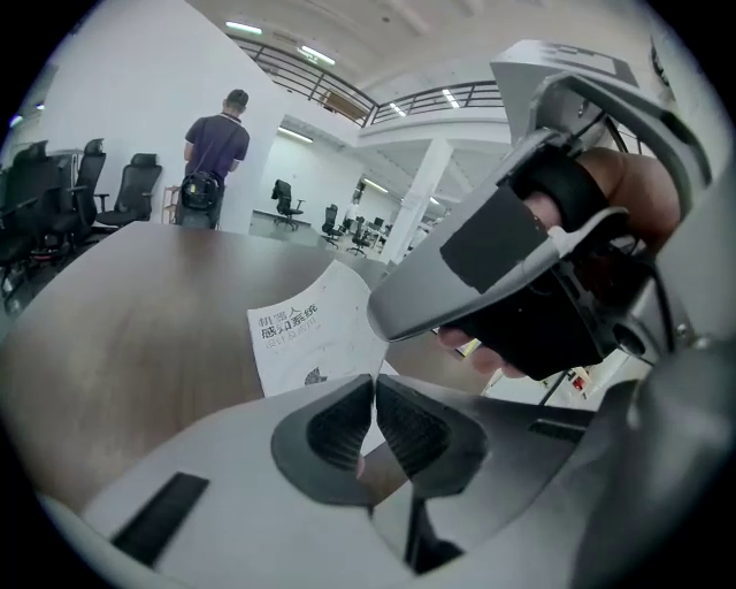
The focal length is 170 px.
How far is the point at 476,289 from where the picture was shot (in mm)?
55

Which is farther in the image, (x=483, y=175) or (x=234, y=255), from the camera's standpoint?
(x=483, y=175)

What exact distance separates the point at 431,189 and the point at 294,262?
7.685ft

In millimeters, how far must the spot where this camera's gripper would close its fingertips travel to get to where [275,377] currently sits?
151

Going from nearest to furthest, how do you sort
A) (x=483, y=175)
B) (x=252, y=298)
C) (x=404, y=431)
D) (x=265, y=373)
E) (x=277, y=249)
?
(x=404, y=431), (x=265, y=373), (x=252, y=298), (x=277, y=249), (x=483, y=175)

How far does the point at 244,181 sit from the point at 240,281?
7.613 feet

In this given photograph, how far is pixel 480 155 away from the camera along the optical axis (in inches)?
82.73

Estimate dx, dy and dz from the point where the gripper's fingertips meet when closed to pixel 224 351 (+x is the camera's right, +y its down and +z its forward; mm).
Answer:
(-194, 24, 66)

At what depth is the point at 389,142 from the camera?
256.7 cm

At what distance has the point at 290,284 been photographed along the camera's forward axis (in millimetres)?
381

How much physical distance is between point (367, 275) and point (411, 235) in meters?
1.979

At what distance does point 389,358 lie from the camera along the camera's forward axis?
11.97 inches

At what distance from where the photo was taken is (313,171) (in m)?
3.858

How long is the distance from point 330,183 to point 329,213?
885 millimetres

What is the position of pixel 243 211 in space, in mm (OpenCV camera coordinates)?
(-1669, -1052, 1851)

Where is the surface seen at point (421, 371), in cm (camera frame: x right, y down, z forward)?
(9.7, 15.3, 30.7)

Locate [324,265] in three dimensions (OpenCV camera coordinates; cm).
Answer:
(-15.5, -8.9, 57.3)

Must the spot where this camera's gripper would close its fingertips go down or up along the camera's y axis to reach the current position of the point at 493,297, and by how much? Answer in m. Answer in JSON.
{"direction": "up", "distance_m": 0.051}

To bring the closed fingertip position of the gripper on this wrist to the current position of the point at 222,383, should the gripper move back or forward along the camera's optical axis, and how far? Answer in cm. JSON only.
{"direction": "forward", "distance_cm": 3.3}

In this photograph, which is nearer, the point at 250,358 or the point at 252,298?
the point at 250,358

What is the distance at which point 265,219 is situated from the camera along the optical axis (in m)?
3.743

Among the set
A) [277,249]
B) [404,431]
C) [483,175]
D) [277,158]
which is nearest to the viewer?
[404,431]

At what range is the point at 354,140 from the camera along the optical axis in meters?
3.238

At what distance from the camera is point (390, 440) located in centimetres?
7.0

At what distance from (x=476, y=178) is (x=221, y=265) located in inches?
166.42

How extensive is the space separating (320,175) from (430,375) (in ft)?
16.801

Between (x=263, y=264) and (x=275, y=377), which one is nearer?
(x=275, y=377)
